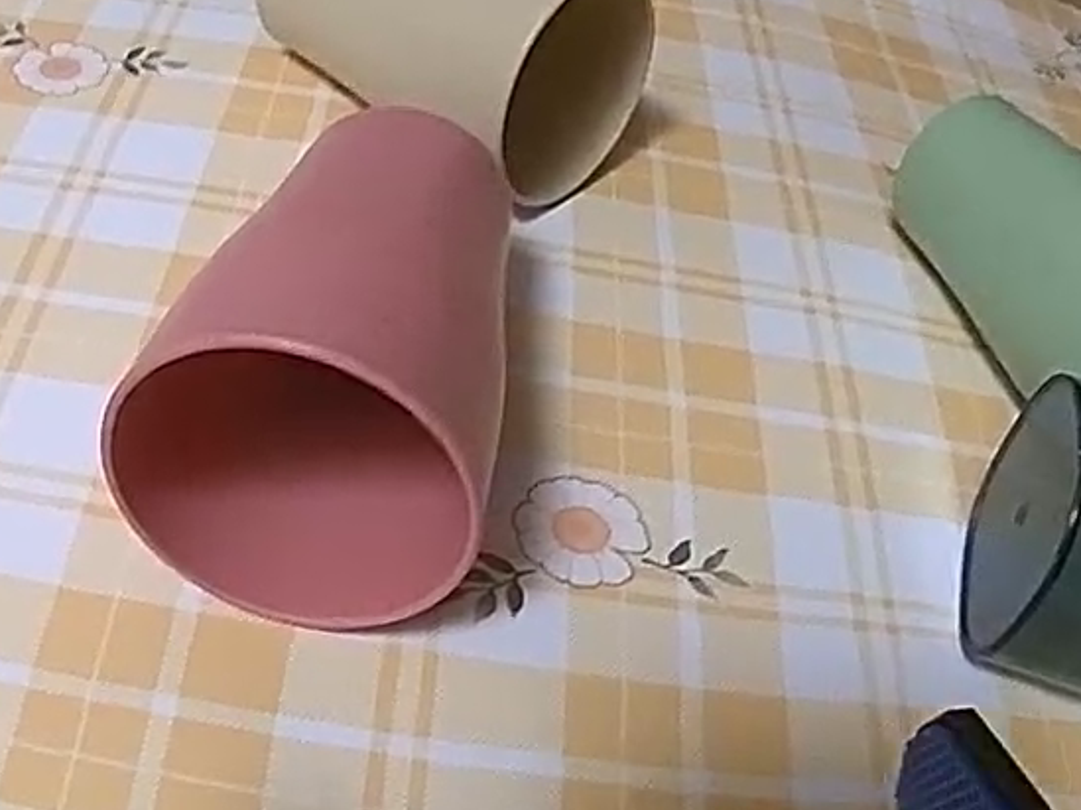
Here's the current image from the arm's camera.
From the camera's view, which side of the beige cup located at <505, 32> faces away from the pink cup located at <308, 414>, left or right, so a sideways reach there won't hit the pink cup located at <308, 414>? right
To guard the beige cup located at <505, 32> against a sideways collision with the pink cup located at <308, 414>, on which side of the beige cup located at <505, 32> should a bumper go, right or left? left
